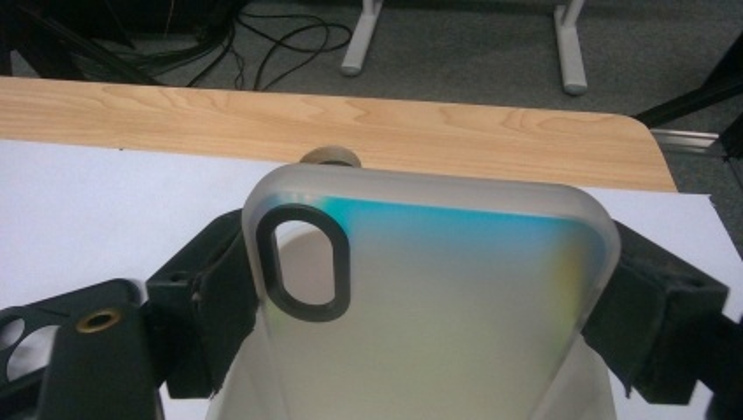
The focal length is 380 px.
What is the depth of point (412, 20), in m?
1.513
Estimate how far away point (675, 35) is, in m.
1.388
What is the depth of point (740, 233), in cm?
96.0
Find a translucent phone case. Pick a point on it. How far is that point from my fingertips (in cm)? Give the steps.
Where the fingertips would meet: pixel (400, 231), depth ≈ 11.2 cm
Translucent phone case: pixel (430, 336), depth ≈ 8.1 cm
Forward = object depth - fingertip depth = 8.1 - 11.2 = -3.1 cm
Right of the fingertips ≈ 0.4 cm
Down from the fingertips ≈ 2.1 cm
Total distance = √(forward² + right² + down²) = √((-3.1)² + 0.4² + 2.1²) = 3.8 cm
